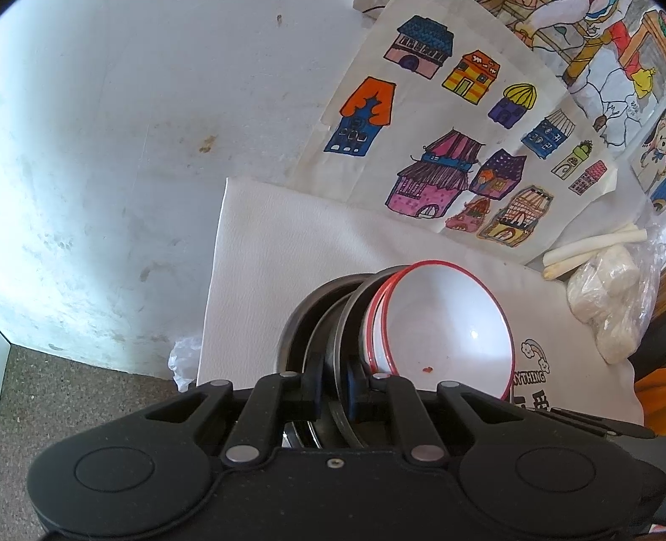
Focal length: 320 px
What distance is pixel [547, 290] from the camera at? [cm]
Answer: 40.4
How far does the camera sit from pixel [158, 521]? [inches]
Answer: 1.3
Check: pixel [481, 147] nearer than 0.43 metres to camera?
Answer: Yes.
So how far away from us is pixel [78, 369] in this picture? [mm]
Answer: 584
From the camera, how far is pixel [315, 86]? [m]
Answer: 0.215
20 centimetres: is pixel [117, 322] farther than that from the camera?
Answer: Yes.
